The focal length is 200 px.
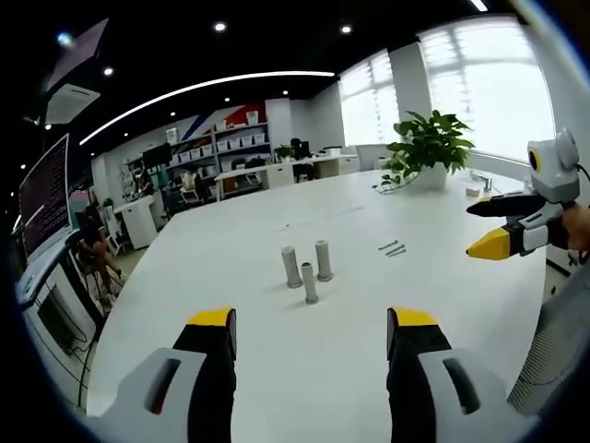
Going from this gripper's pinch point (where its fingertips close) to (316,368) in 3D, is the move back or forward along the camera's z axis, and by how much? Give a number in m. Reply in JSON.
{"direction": "forward", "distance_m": 0.048}

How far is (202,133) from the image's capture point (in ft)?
14.490

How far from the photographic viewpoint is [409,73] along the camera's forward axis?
6.474 feet

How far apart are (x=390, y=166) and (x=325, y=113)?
194.28 inches

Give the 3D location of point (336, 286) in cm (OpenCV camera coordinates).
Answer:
(4.5, 9.5, 28.8)

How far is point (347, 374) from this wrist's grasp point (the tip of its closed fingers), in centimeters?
10.6

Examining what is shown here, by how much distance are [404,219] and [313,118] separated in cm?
599.7

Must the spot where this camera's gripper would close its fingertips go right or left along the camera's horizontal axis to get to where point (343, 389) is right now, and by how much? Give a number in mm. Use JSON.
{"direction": "right", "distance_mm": 32}

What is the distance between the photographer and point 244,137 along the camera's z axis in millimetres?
4672

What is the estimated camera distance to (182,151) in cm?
420.3

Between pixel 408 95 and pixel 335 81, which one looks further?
pixel 335 81

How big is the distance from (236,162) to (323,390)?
17.546ft

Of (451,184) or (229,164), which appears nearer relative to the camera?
(451,184)

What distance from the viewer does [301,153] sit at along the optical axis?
12.401 ft

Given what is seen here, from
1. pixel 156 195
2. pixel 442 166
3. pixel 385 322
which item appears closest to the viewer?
pixel 385 322

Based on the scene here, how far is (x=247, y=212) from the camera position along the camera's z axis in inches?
28.01

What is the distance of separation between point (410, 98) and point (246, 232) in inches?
121.79

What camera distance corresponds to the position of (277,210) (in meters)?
0.683

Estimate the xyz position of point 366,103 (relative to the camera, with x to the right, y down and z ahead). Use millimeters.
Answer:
(1219, -2471, 3311)

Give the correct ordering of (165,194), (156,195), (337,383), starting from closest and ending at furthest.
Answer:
(337,383) < (156,195) < (165,194)

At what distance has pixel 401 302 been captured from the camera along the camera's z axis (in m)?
0.232

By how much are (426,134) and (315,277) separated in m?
0.766

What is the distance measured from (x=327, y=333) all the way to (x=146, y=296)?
360 mm

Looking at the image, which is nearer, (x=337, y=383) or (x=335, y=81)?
(x=337, y=383)

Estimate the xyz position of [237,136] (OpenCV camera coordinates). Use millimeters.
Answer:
(-1889, -2405, 4681)

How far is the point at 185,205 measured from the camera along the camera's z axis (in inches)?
142.29

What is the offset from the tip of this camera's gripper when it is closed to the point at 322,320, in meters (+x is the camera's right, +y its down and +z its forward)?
(0.016, 0.064, 0.112)
